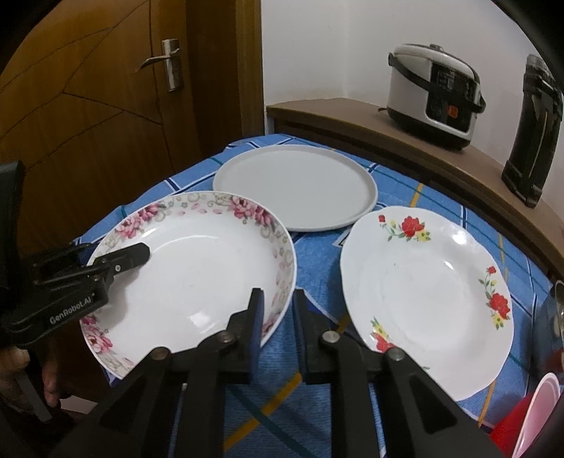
Point <155, 131> and point <404, 127>: which one is nearer to the camera?
Point <404, 127>, it seems.

Which sits further from the lens, point <354, 80> or point <110, 132>?
Point <354, 80> is further.

Find the depth of point <292, 174>.
Depth: 25.4 centimeters.

So how far away from us is point <253, 270> in this picture?
Its depth is about 15.3 centimeters.

Let me know the depth of point <341, 357>.
The camera is 6.3 centimeters from point <341, 357>.

How far apart are point <354, 80> and point <253, 270> in real space, point to point?
Somewhere around 76.4 centimeters.

